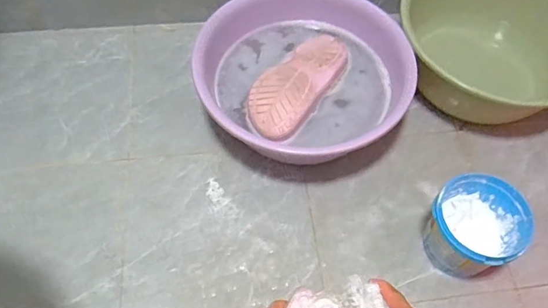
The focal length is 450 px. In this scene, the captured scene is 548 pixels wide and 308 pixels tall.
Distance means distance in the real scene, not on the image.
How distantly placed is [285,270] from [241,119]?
0.833 feet

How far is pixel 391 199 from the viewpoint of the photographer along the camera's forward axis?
75.3cm

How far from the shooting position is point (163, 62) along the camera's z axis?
2.943 ft

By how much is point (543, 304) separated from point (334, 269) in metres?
0.323

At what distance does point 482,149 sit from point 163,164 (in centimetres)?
56.9

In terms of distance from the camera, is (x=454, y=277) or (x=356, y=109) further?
(x=356, y=109)

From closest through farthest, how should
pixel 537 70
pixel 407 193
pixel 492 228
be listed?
1. pixel 492 228
2. pixel 407 193
3. pixel 537 70

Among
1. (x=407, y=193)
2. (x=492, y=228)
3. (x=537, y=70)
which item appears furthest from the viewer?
(x=537, y=70)

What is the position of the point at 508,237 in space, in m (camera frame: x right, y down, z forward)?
(0.348, 0.124, 0.652)

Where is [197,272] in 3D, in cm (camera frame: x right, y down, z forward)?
(-11.6, 18.1, 68.6)

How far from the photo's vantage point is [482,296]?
66.1 centimetres

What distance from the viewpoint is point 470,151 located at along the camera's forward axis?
80.0cm

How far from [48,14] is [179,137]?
0.373 meters

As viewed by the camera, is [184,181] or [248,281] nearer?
[248,281]

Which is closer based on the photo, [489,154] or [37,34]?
[489,154]

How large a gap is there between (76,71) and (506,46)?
829 mm

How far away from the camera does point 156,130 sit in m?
0.817

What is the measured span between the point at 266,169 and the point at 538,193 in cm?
46.8

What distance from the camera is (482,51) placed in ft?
2.954

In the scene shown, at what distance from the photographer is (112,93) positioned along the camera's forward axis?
2.790 feet

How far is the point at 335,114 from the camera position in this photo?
754 millimetres

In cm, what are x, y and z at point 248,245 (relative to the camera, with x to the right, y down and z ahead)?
(-4.0, 14.4, 70.8)

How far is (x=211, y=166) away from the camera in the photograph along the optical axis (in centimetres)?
77.9
